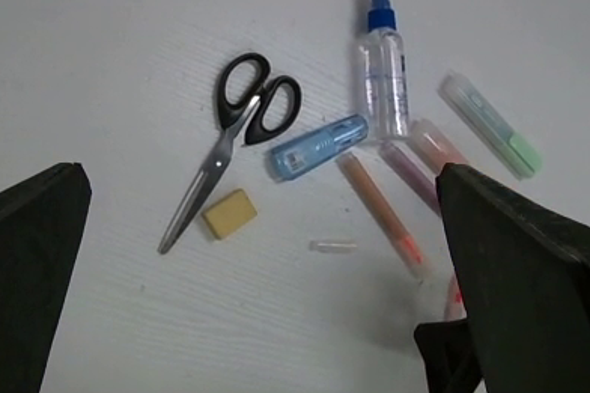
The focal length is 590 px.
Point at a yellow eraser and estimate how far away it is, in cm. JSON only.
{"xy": [231, 213], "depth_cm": 40.5}
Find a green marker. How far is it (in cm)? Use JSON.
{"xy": [491, 125], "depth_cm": 50.9}
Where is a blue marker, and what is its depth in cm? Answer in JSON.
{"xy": [316, 148], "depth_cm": 43.6}
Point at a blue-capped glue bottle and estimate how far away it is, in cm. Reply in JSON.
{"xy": [384, 57], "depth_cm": 46.1}
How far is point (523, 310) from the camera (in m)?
0.099
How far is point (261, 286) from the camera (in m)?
0.416
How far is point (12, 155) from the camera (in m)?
0.364
